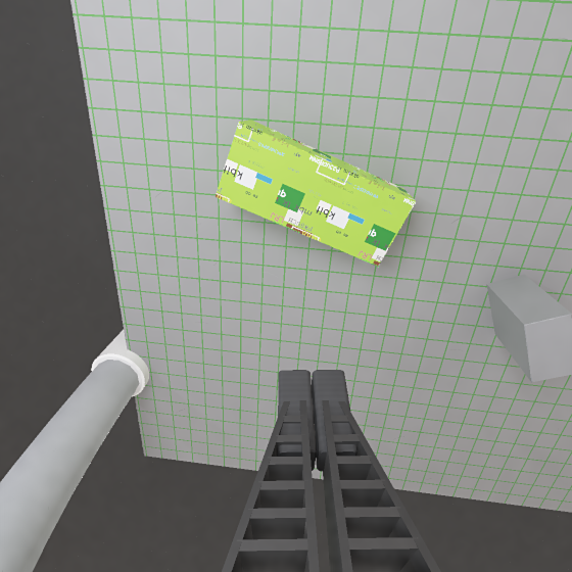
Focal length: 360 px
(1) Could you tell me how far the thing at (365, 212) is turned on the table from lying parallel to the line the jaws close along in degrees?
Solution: 22
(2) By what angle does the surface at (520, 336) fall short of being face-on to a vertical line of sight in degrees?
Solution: 90
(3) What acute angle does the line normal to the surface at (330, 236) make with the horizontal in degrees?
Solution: 90
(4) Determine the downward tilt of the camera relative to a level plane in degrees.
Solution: 64
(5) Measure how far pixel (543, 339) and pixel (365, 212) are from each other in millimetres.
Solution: 239
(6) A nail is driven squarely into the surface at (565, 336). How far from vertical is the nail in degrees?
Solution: 0
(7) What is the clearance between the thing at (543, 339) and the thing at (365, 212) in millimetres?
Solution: 161
